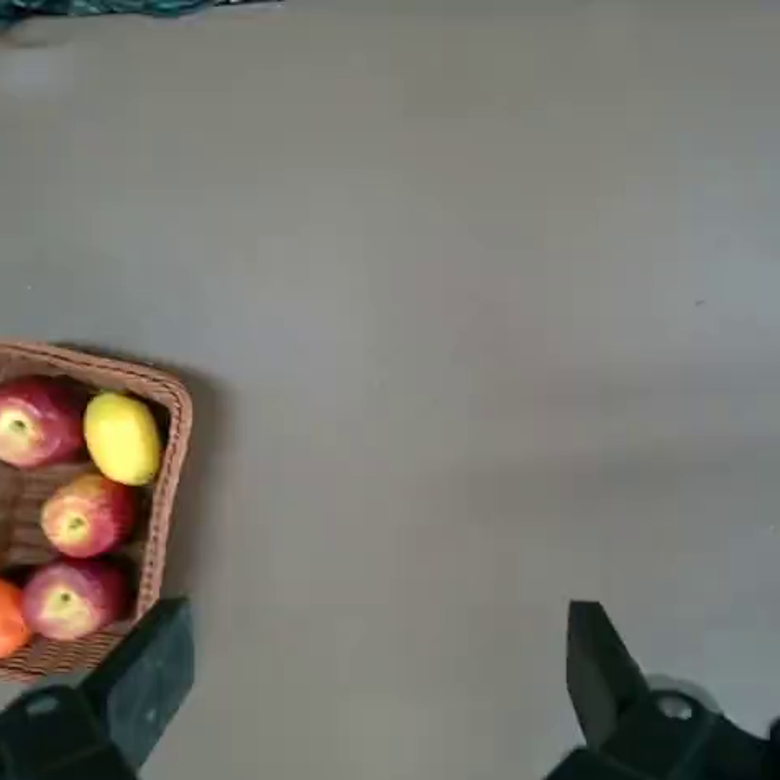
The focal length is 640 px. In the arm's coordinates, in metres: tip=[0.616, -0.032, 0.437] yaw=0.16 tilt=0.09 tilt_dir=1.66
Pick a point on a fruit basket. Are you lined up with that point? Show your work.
Fruit basket: at (169, 477)
Where the gripper would land: (414, 438)
Gap right in the picture ≈ -0.208 m
Gap up in the picture ≈ -0.026 m
Picture right, in the arm's axes = (cos(yaw), sin(yaw)) = (cos(0.16), sin(0.16)) = (0.987, 0.159)
Picture up, in the arm's axes = (-sin(yaw), cos(yaw)) = (-0.159, 0.987)
Move = gap right × picture right + gap up × picture up = -0.208 × (0.987, 0.159) + (-0.026) × (-0.159, 0.987) = (-0.201, -0.059) m
Goal = tip + move = (0.616, -0.032) + (-0.201, -0.059) = (0.415, -0.091) m
Distance to move = √((-0.201)² + (-0.059)²) = 0.209 m
Lined up (within 0.02 m)? 0.209 ≥ 0.02, so no
